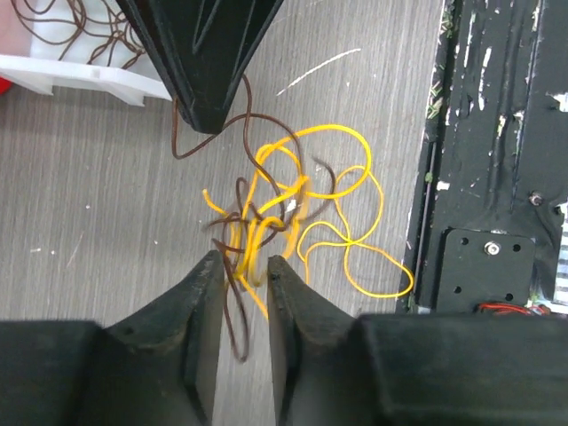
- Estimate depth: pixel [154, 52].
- About 5.2 in.
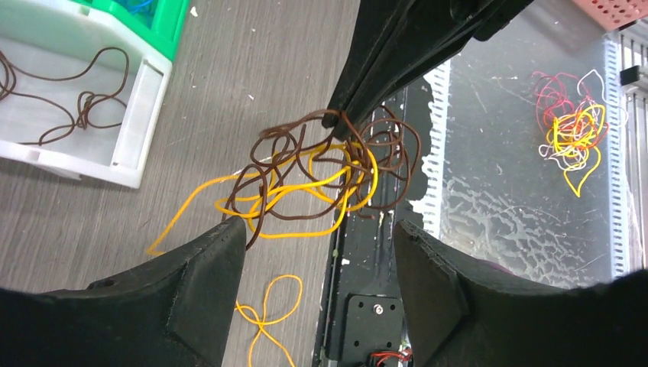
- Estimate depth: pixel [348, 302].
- About 14.1 in.
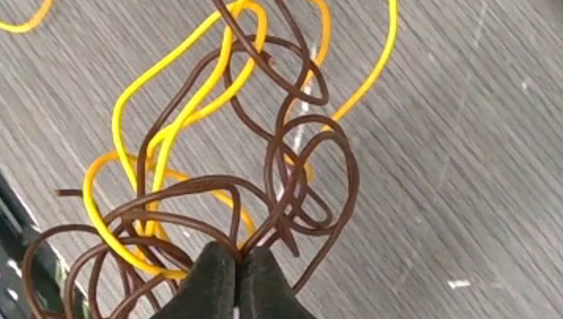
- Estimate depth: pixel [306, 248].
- About 9.6 in.
